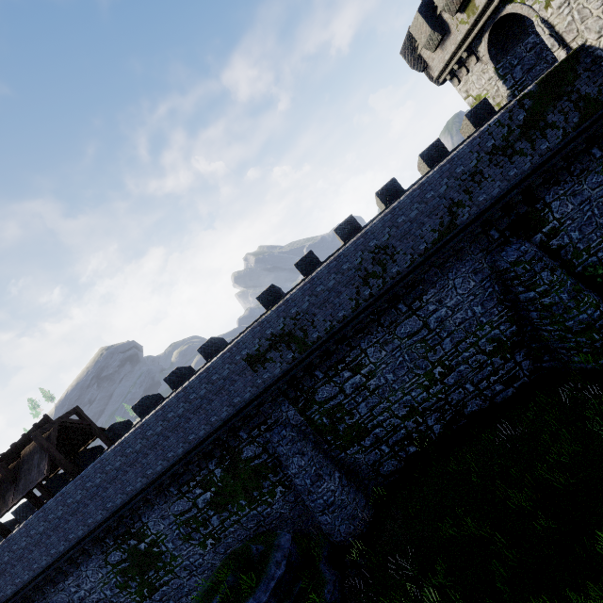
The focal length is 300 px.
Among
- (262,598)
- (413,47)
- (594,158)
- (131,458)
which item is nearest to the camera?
(262,598)

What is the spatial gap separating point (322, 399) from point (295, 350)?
290 cm

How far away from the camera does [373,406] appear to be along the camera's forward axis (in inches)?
573

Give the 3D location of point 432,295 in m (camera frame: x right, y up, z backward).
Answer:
(5.94, 0.28, -13.63)

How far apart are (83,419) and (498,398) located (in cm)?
2370

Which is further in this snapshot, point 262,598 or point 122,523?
point 122,523

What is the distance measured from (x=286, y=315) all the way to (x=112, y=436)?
15.6 metres

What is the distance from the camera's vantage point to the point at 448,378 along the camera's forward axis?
46.4 feet

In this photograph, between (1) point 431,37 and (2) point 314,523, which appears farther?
(1) point 431,37

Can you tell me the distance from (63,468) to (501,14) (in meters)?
30.7

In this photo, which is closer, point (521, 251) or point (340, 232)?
point (521, 251)

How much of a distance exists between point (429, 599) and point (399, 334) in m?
9.18

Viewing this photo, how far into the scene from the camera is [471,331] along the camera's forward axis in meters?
13.8

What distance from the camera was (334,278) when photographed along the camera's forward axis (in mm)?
13250

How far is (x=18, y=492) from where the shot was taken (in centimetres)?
1616

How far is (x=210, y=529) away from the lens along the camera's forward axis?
16.0m

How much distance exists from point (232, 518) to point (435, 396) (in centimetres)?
1228

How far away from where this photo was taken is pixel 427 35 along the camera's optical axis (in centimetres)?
1584

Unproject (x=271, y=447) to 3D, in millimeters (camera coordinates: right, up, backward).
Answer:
(-1491, -7314, -15148)

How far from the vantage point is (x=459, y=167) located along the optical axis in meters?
12.3

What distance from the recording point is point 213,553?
53.3 feet

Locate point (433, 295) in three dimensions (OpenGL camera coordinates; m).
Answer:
(5.99, 0.28, -13.63)

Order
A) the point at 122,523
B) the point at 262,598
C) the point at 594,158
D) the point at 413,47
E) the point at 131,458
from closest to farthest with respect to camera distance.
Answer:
1. the point at 262,598
2. the point at 594,158
3. the point at 131,458
4. the point at 122,523
5. the point at 413,47
